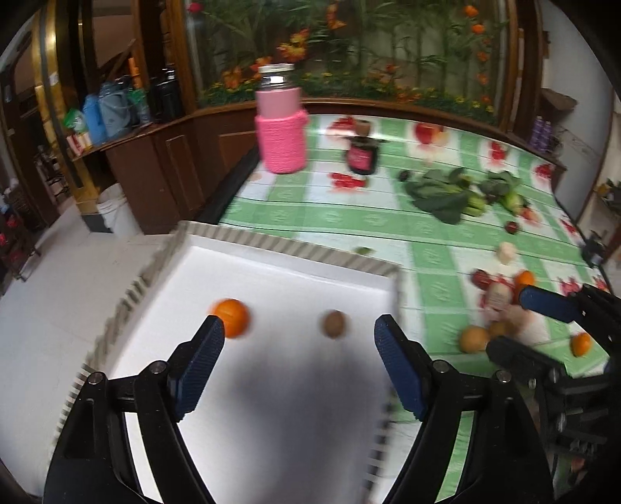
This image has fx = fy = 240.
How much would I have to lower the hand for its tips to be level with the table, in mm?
68 millimetres

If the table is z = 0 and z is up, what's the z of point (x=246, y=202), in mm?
0 millimetres

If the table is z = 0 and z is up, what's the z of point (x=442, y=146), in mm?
31 millimetres

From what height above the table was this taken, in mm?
187 millimetres

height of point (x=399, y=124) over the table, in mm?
59 millimetres

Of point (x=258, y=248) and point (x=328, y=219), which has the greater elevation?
Point (x=258, y=248)

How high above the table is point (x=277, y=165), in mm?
16 millimetres

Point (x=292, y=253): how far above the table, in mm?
26 millimetres

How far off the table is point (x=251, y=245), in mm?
26 millimetres

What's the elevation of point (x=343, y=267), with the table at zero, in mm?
21 millimetres

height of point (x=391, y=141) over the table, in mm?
20 millimetres

